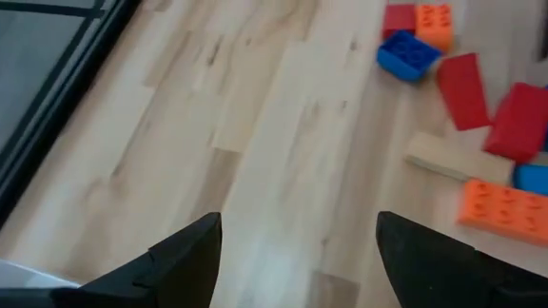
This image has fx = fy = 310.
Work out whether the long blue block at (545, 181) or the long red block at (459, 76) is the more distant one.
the long red block
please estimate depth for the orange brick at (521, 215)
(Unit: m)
around 0.216 m
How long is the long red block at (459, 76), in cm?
around 6.4 cm
